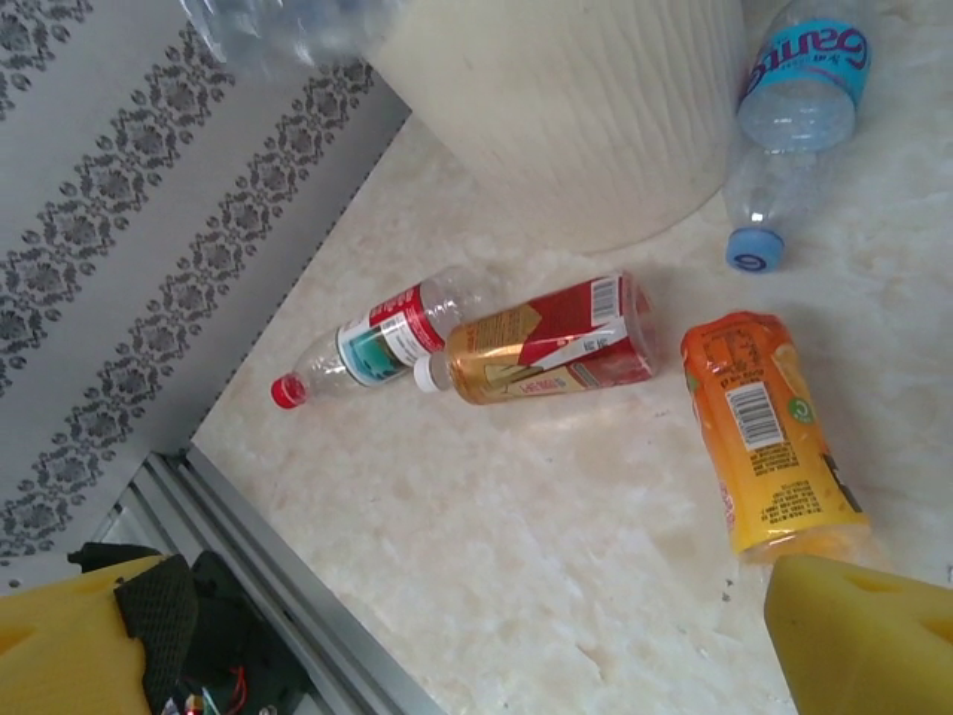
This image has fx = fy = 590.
Query: Suppose something hits the orange bottle located at <767, 432> on the side opposite the red-labelled bottle located at <544, 343>. Does the orange bottle located at <767, 432> move right or left in the image?
Result: Left
Query: A mislabeled point sits on the red-labelled bottle located at <544, 343> although it was supposed to mark the orange bottle located at <767, 432>. Is the mistake an offset to the right or left?
Result: Left
